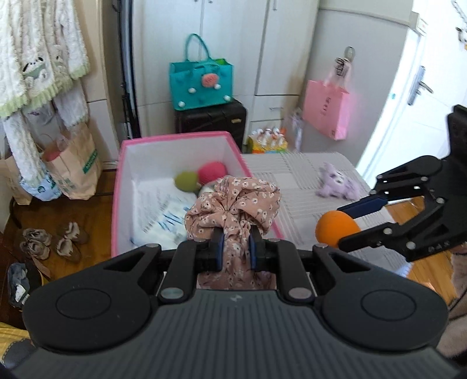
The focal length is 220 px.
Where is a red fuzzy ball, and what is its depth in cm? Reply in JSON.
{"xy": [211, 171], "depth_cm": 43.1}
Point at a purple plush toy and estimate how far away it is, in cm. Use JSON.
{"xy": [336, 184], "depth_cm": 45.9}
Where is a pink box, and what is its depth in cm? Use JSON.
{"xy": [149, 161], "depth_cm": 40.2}
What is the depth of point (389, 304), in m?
0.043
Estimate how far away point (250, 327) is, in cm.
4.4
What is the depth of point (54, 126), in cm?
94.9
